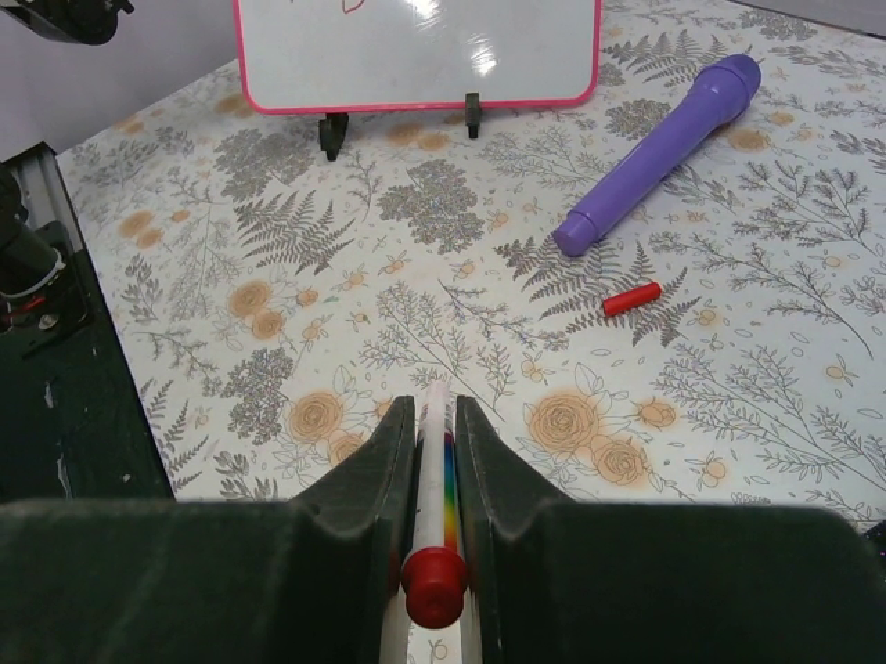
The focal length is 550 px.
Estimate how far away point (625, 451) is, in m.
0.319
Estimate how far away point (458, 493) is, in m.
0.106
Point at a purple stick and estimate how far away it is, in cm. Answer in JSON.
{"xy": [724, 86], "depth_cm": 43.1}
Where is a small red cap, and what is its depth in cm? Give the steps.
Pixel: (435, 573)
Edges: (434, 548), (434, 628)
Span in pixels = 628 − 548 = 80 px
Actual span ≈ 1.1 cm
Distance = focal length × actual span ÷ span in pixels = 550 × 1.1 ÷ 80 = 7.6 cm
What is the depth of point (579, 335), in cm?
37.3
